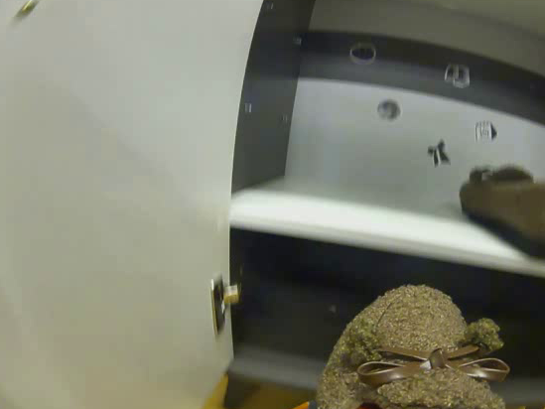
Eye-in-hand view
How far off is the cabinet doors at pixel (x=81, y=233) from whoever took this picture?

roughly 141 mm

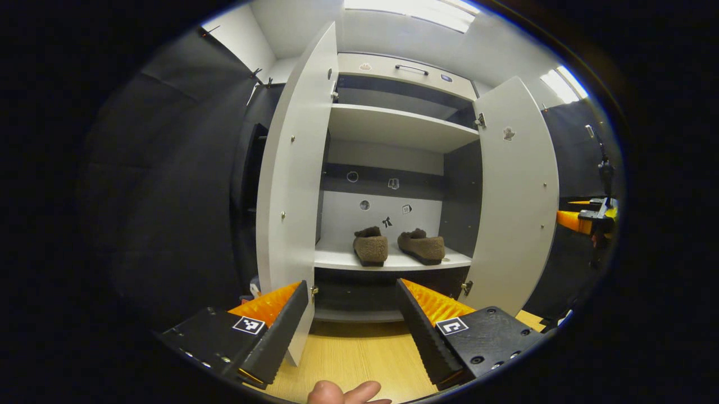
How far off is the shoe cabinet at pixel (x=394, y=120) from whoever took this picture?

roughly 467 mm

